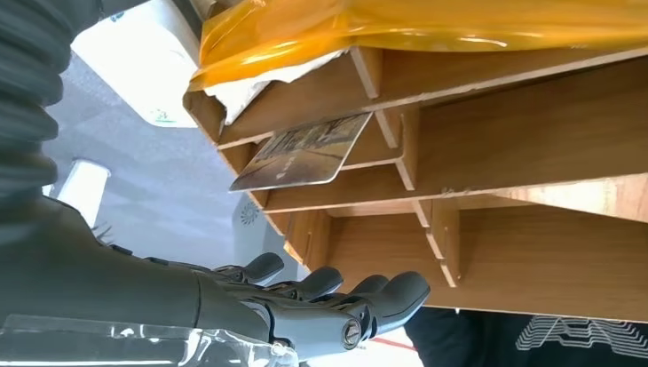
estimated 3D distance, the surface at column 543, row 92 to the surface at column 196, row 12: 19.1cm.
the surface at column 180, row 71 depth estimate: 25.2cm.
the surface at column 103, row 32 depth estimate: 22.3cm.
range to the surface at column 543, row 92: 17.7cm.
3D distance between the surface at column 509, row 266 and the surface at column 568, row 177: 8.8cm.
